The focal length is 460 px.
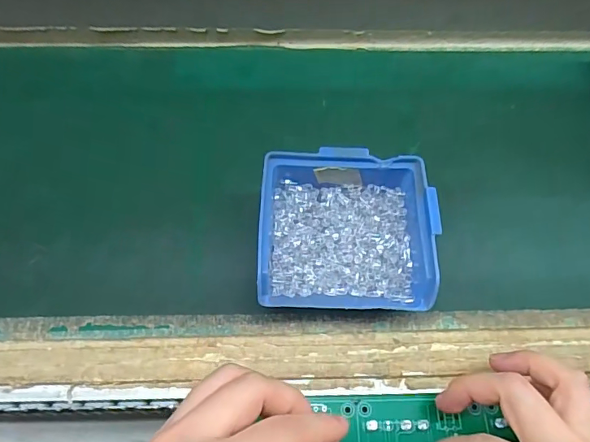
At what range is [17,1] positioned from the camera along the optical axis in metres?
0.349

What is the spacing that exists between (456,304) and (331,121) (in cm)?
16.8

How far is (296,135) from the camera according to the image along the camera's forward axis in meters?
0.362

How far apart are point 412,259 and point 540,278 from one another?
98mm

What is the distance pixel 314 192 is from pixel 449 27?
0.198m

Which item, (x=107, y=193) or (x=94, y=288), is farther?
(x=107, y=193)

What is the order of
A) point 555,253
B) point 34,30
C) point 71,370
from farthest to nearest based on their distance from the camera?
point 34,30 → point 555,253 → point 71,370

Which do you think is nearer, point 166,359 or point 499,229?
point 166,359

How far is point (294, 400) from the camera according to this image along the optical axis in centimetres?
21.7

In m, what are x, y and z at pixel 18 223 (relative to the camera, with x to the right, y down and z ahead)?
(-0.188, 0.002, 0.314)

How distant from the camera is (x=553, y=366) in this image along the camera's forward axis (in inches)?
9.65

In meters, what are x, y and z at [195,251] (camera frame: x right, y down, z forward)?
(-0.067, 0.021, 0.312)

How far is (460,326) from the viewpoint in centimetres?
29.1

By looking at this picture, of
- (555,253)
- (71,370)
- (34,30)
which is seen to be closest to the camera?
(71,370)

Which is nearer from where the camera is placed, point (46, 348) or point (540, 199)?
point (46, 348)

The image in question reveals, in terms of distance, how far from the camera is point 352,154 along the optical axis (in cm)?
29.1

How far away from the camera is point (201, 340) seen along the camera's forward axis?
0.929ft

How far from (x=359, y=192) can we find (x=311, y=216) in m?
0.036

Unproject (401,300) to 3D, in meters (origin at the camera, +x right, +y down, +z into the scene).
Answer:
(0.064, 0.047, 0.276)

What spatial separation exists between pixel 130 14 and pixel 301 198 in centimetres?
20.6

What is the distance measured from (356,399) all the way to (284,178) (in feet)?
0.480

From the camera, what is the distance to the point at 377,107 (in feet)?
1.217

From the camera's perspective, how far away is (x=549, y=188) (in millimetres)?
342
